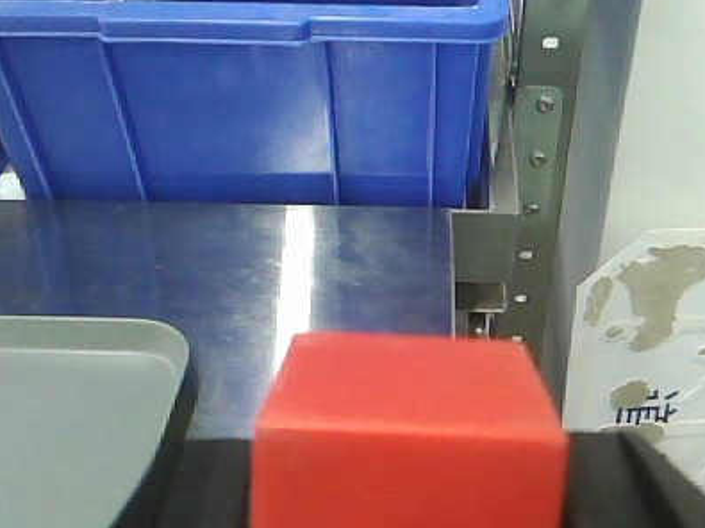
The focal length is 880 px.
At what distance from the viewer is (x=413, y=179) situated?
606 millimetres

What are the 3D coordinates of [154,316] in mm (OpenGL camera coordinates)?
(-112, -30, -513)

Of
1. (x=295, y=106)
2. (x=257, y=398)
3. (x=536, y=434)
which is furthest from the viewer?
(x=295, y=106)

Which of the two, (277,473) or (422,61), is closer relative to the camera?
(277,473)

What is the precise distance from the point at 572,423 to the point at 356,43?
60.5 cm

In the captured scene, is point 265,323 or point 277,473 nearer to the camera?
point 277,473

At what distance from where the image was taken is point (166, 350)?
47.1cm

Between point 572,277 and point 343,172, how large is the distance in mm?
424

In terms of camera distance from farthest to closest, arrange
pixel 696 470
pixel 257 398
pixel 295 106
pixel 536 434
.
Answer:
pixel 696 470, pixel 295 106, pixel 257 398, pixel 536 434

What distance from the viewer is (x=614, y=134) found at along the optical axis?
81.1cm

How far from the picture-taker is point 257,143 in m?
0.594

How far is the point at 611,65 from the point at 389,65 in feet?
1.141

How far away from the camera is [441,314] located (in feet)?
1.660

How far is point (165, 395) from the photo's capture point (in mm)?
452

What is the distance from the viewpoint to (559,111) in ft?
2.247

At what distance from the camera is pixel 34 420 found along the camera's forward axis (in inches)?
17.36

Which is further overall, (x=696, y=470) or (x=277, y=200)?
(x=696, y=470)

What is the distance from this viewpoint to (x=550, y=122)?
687 millimetres

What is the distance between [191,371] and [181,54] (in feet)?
0.663

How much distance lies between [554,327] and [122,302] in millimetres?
588

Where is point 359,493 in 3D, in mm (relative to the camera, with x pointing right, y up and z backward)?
(1, -24, -93)

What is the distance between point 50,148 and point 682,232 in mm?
583

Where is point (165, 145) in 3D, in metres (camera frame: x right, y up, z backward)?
(-0.125, 0.080, -0.602)
